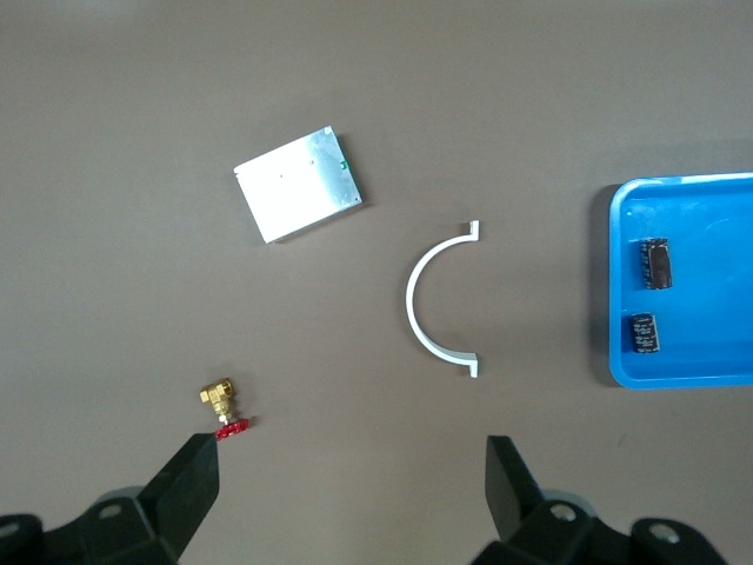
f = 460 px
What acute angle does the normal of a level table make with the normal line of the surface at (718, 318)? 0 deg
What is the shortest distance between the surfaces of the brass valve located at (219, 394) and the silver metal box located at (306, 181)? 7.9 inches
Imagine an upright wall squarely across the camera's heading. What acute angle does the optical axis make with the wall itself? 6 deg
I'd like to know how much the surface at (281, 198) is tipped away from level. 2 deg
